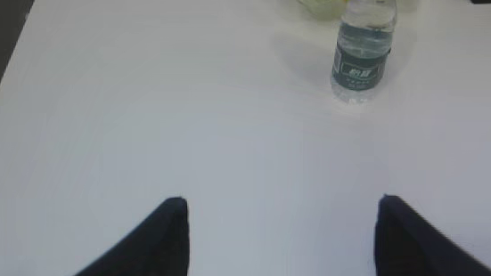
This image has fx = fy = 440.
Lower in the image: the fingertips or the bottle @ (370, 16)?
the fingertips

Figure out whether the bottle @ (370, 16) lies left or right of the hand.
right

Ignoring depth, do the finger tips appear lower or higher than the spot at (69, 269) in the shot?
higher

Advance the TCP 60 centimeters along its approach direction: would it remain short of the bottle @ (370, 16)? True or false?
false

